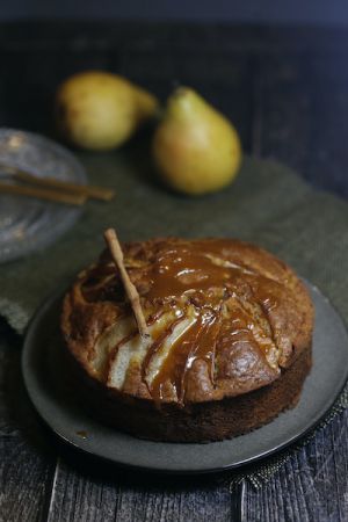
I'd like the real length of the cinnamon stick at (127, 281), please.
around 8.7 centimetres
Find the true width of the golden cake crust.
around 18.4 centimetres
what is distance between the yellow pear at (195, 145) and the golden cake crust at (201, 319)
around 29.2 centimetres
Tell me the width of the yellow pear at (195, 145) in the real world.
around 8.0 centimetres
distance from camera to the golden cake crust?
around 88.8 centimetres
